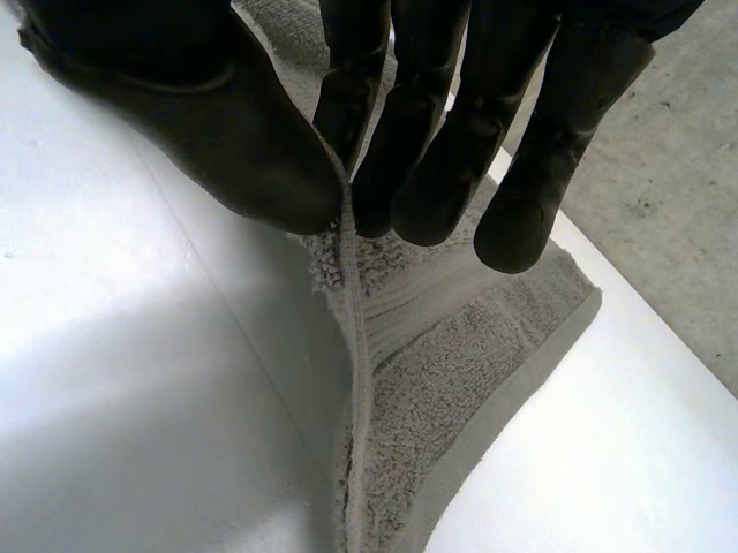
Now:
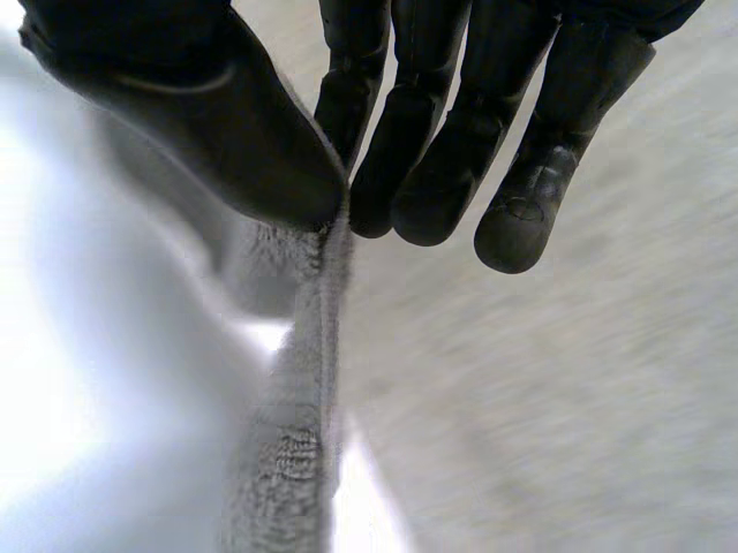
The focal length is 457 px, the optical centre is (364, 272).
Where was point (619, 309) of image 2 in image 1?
out of view
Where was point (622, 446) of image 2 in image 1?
out of view
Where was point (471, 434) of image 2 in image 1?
out of view
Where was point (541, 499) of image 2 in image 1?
out of view
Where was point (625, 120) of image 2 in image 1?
out of view
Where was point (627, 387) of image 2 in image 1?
out of view
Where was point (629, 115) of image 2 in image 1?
out of view
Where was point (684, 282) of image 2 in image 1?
out of view
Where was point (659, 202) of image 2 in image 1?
out of view
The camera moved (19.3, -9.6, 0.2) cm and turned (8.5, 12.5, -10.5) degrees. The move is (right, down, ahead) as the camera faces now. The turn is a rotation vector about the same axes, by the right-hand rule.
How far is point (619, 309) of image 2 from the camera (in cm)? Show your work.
Match in image 1: out of view, so can't triangulate
Depth ≈ 49.6 cm
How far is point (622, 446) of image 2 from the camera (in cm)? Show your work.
Match in image 1: out of view, so can't triangulate
Depth ≈ 48.7 cm
